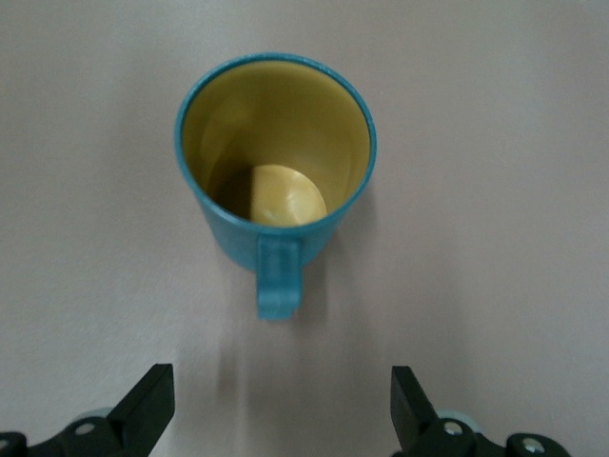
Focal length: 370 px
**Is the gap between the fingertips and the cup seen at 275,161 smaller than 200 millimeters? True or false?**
True

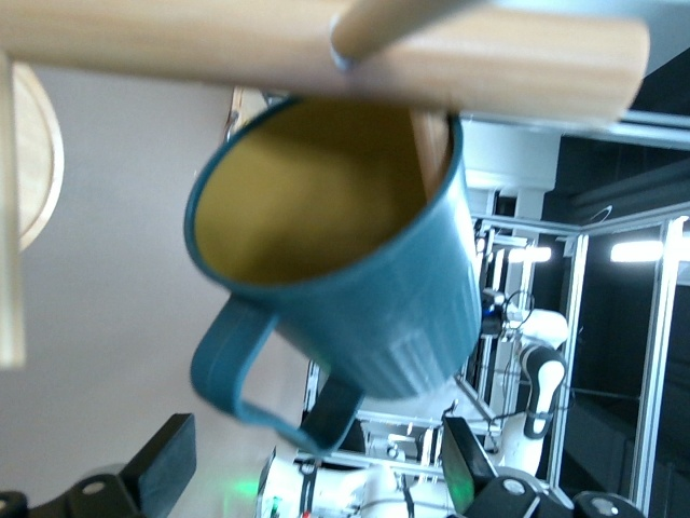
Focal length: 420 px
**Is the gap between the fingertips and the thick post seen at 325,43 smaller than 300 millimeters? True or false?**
True

